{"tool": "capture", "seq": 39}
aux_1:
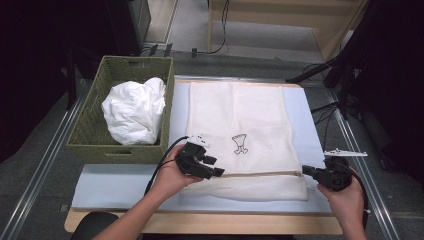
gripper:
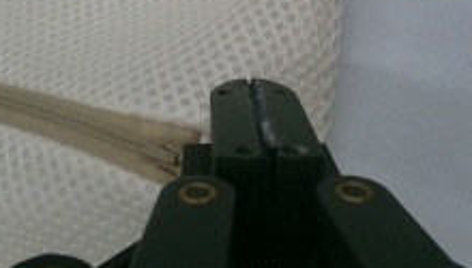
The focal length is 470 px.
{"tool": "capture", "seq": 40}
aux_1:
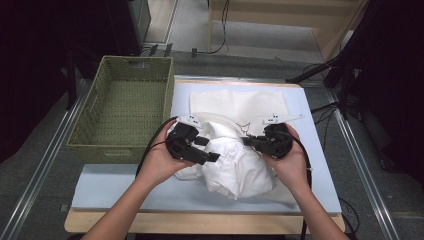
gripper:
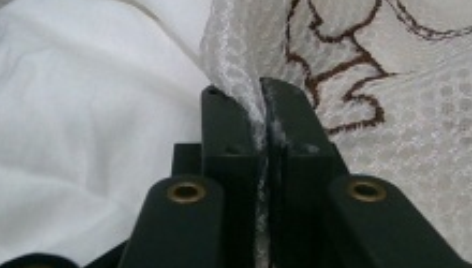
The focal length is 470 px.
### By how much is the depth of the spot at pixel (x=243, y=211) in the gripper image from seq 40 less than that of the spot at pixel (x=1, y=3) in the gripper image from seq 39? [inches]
3.7

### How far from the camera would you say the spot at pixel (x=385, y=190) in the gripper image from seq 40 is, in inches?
2.9

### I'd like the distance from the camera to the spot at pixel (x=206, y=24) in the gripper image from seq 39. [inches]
5.6

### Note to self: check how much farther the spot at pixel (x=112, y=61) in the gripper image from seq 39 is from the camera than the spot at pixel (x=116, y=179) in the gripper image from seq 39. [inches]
1.1

